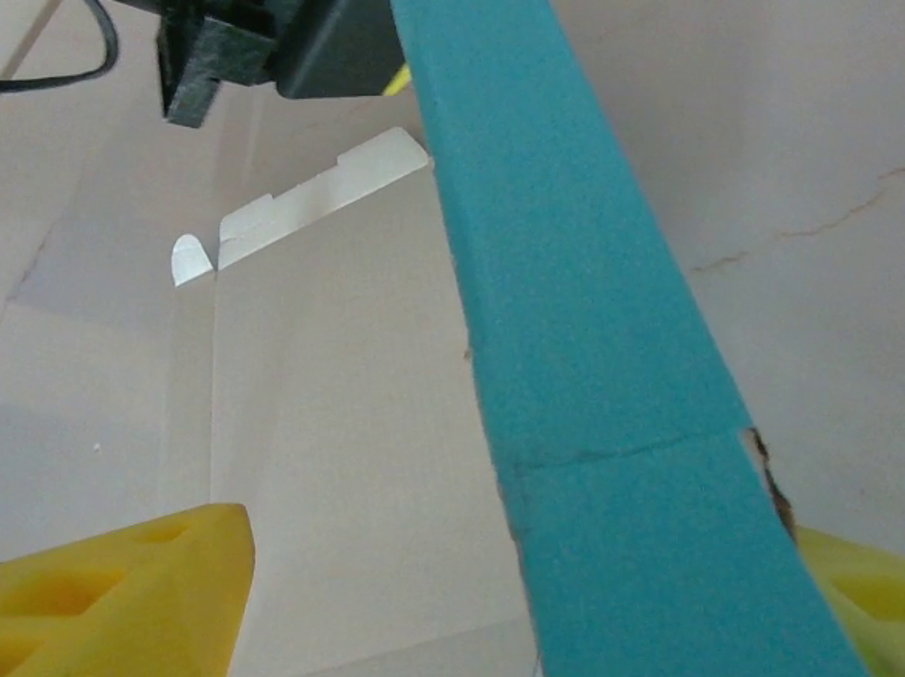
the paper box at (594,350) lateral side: right
